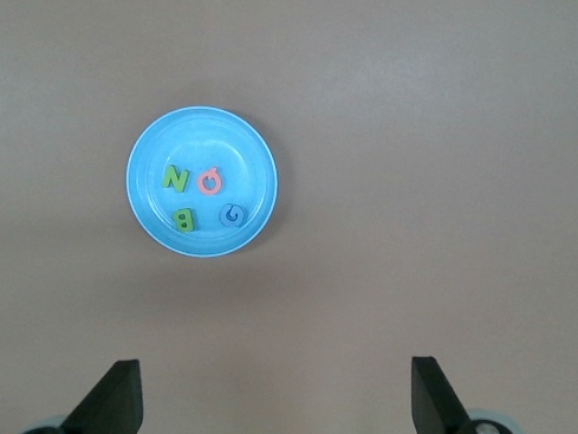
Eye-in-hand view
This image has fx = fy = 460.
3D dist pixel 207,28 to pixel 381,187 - 12 in
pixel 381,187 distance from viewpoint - 24 in
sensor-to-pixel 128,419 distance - 6 in
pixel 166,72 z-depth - 24 in
